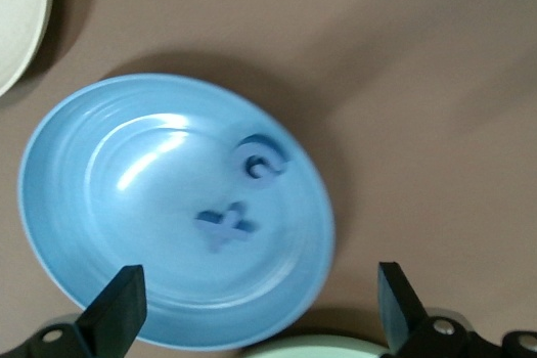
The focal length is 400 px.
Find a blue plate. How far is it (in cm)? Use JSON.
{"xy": [159, 172], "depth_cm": 25.2}
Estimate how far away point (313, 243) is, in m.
0.25
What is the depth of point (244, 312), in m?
0.27
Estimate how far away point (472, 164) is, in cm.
23.1
